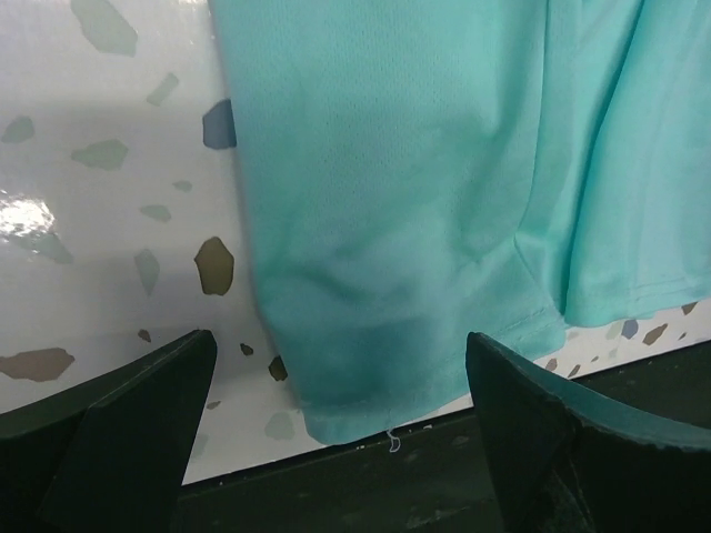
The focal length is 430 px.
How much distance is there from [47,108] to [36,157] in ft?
0.044

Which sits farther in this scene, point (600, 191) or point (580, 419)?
point (600, 191)

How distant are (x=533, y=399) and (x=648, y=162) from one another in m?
0.150

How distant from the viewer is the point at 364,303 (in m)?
0.160

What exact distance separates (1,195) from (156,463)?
8.2cm

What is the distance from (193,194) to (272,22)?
55mm

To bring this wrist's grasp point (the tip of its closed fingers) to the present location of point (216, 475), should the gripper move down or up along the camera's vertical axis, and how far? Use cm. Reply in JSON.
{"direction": "down", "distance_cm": 5.8}

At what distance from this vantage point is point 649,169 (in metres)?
0.191

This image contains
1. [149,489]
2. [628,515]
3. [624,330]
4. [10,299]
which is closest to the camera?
[628,515]

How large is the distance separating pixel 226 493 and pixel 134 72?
15.6 cm

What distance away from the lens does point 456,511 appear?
232mm

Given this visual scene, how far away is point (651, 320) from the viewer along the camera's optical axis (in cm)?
25.0

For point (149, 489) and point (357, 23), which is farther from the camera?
point (357, 23)

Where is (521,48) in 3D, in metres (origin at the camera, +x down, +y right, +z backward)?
(-0.075, 0.053, -0.144)

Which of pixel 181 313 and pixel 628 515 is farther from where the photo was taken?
pixel 181 313

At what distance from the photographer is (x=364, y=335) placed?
0.541ft

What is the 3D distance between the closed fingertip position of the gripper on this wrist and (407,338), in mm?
33

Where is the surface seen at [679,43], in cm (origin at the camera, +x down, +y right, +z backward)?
(-9.2, 12.9, -17.5)

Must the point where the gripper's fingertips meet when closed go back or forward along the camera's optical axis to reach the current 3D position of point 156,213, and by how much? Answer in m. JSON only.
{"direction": "back", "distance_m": 0.018}

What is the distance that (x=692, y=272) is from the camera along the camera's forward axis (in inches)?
8.94

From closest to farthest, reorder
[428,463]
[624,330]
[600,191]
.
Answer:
[600,191] → [428,463] → [624,330]

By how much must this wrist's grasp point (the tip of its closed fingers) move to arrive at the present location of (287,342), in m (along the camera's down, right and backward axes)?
(0.002, -0.019, -0.008)

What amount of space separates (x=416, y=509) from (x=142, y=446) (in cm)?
16.5

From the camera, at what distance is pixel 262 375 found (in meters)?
0.164

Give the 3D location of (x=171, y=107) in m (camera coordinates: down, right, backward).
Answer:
(-0.046, -0.054, -0.122)

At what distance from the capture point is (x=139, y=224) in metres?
0.130

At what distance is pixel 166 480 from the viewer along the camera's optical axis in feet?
0.363
